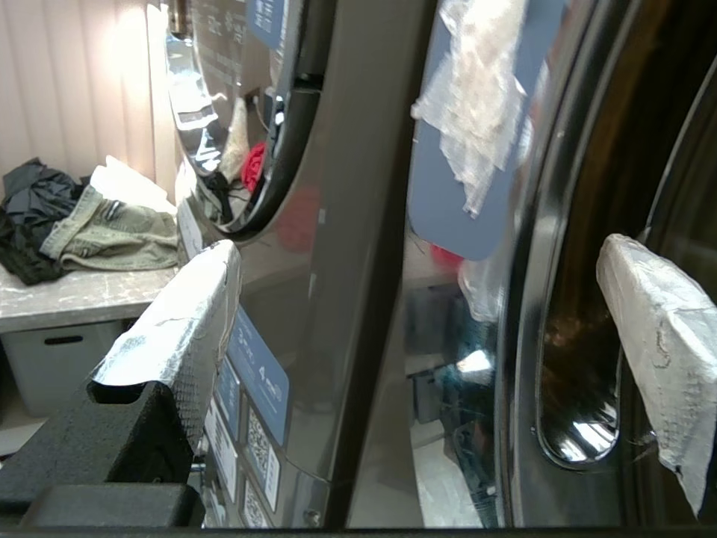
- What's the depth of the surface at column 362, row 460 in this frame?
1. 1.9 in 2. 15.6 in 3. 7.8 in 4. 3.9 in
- 2.
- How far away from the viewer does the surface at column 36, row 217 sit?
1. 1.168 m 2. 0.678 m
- 1.
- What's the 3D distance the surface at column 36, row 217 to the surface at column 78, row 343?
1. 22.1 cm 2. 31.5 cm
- 2.
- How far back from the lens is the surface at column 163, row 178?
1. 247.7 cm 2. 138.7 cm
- 2.
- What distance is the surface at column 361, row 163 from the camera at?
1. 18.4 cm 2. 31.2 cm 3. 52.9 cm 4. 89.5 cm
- 2.
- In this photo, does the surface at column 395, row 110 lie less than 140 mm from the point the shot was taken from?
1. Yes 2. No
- 2.
